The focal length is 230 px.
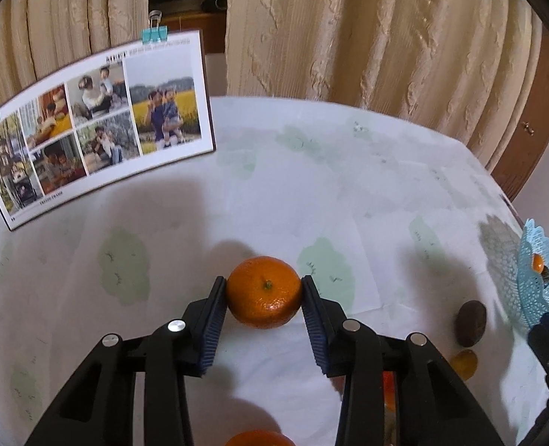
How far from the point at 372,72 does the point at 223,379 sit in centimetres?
60.4

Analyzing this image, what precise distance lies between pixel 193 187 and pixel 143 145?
0.243 ft

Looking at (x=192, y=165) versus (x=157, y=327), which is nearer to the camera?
(x=157, y=327)

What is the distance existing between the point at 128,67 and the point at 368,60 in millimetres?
495

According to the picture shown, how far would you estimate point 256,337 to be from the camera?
0.431 feet

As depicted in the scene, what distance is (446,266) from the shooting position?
7.10 inches

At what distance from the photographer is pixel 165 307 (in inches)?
5.29

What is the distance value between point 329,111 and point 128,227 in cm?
31.4

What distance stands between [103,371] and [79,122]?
22.9 centimetres

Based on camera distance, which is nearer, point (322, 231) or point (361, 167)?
point (322, 231)

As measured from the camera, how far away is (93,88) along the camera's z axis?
0.139 m

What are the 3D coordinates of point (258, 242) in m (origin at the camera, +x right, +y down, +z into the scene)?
(-0.012, 0.015, 0.177)

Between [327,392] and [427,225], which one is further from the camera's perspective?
[427,225]

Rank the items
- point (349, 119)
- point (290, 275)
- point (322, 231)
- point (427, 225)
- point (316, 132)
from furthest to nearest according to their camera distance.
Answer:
point (349, 119) → point (316, 132) → point (427, 225) → point (322, 231) → point (290, 275)

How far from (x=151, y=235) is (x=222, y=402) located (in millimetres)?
136

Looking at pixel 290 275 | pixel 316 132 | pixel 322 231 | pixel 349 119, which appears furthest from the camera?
pixel 349 119

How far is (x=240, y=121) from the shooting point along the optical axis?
28.5cm

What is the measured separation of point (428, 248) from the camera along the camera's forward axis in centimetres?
19.1

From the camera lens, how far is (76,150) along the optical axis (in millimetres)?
159

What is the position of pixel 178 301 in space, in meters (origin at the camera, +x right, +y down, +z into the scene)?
(-0.064, 0.053, 0.139)

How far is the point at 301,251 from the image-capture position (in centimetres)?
17.6

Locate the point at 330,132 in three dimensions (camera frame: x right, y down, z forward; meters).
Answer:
(0.080, -0.126, 0.299)

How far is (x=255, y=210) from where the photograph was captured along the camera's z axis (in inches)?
7.73
